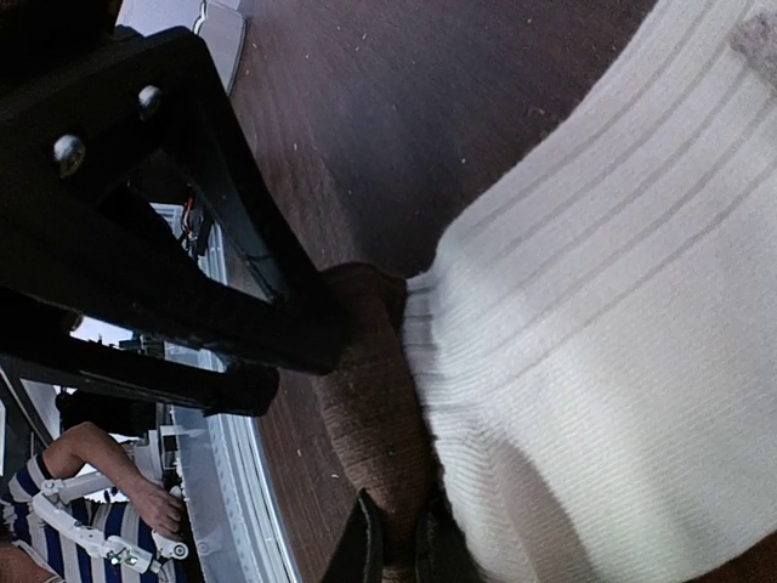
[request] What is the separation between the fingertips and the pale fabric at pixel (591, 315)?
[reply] 2.6 in away.
